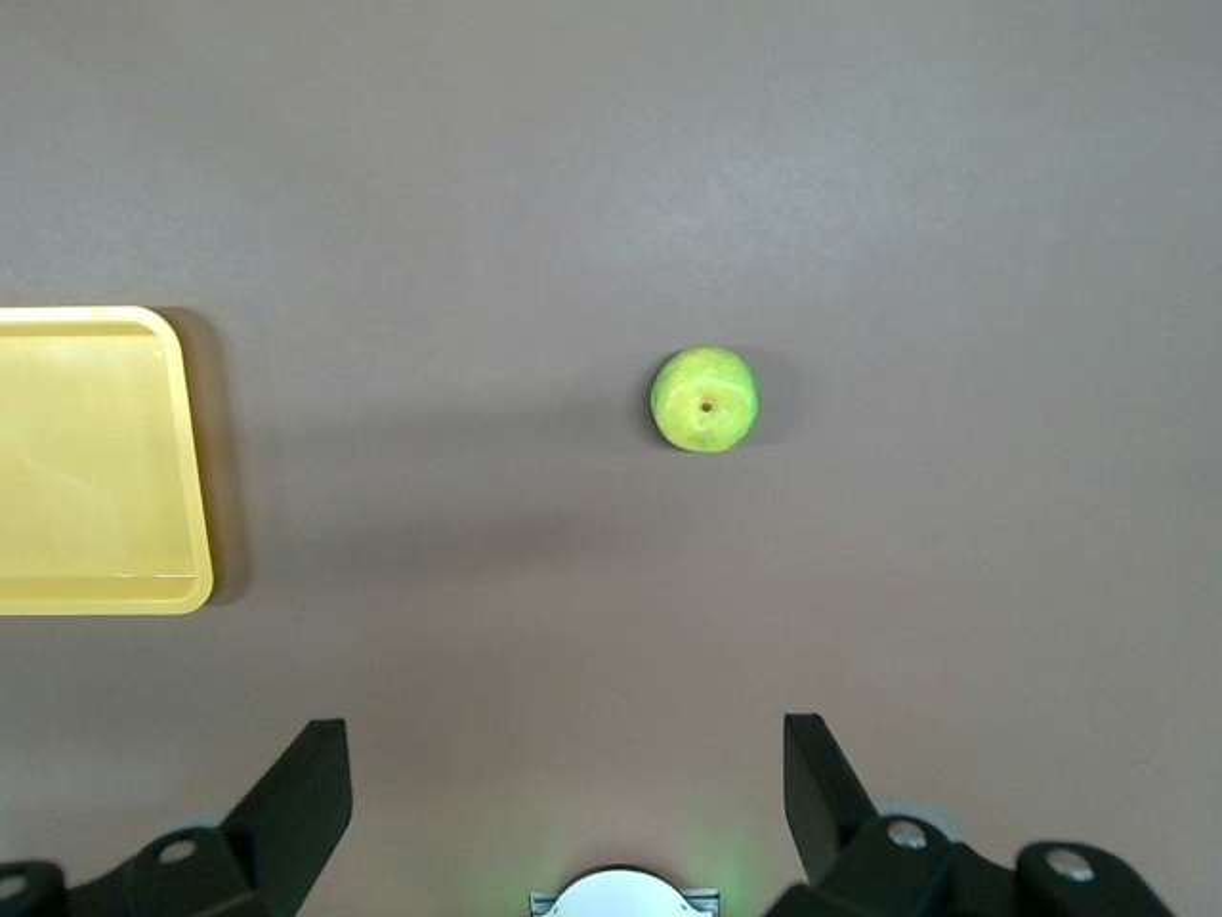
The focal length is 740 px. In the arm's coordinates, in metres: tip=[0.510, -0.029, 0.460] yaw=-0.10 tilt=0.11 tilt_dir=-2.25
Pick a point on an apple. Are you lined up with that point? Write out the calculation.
Apple: pixel (701, 400)
Spot straight below the gripper: (630, 417)
Gap right in the picture ~ 0.054 m
Gap up in the picture ~ 0.023 m
Picture right, in the arm's axes = (cos(yaw), sin(yaw)) = (cos(-0.10), sin(-0.10)) = (0.995, -0.100)
Picture up, in the arm's axes = (-sin(yaw), cos(yaw)) = (0.100, 0.995)
Move = gap right * picture right + gap up * picture up = 0.054 * (0.995, -0.100) + 0.023 * (0.100, 0.995) = (0.056, 0.017) m
New position = tip + move = (0.510, -0.029) + (0.056, 0.017) = (0.566, -0.012) m
Length of the move = sqrt(0.056**2 + 0.017**2) = 0.059 m
Lined up (within 0.02 m)? 0.059 >= 0.02, so no
